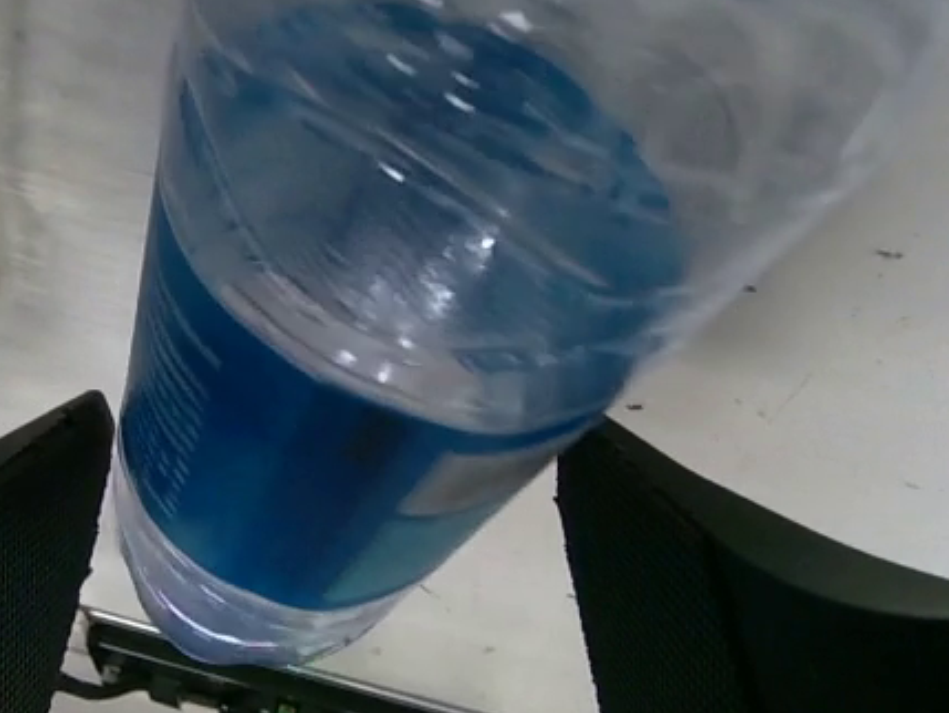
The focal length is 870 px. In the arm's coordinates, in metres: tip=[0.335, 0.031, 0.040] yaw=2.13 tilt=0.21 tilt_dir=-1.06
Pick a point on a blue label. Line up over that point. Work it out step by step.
Blue label: pixel (319, 499)
Where the gripper would land: (330, 410)
Offset right in the picture ≈ 0.007 m
Offset up in the picture ≈ 0.024 m, after correcting for the viewing angle (in raw pixels, the point is below the landing spot)
Picture right, in the arm's axes = (cos(yaw), sin(yaw)) = (cos(2.13), sin(2.13)) = (-0.531, 0.848)
Picture up, in the arm's axes = (-sin(yaw), cos(yaw)) = (-0.848, -0.531)
Move = offset right * picture right + offset up * picture up = 0.007 * (-0.531, 0.848) + 0.024 * (-0.848, -0.531) = (-0.024, -0.007) m
Target = tip + move = (0.335, 0.031) + (-0.024, -0.007) = (0.311, 0.024) m
Length of the move = sqrt((-0.024)^2 + (-0.007)^2) = 0.025 m
Already lined up (within 0.02 m)? 0.025 >= 0.02, so no
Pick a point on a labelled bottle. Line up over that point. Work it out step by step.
Labelled bottle: pixel (540, 47)
Where the gripper would land: (330, 410)
Offset right in the picture ≈ 0.024 m
Offset up in the picture ≈ 0.065 m
Picture right, in the arm's axes = (cos(yaw), sin(yaw)) = (cos(2.13), sin(2.13)) = (-0.531, 0.848)
Picture up, in the arm's axes = (-sin(yaw), cos(yaw)) = (-0.848, -0.531)
Move = offset right * picture right + offset up * picture up = 0.024 * (-0.531, 0.848) + 0.065 * (-0.848, -0.531) = (-0.068, -0.014) m
Target = tip + move = (0.335, 0.031) + (-0.068, -0.014) = (0.267, 0.017) m
Length of the move = sqrt((-0.068)^2 + (-0.014)^2) = 0.069 m
Already lined up (within 0.02 m)? 0.069 >= 0.02, so no
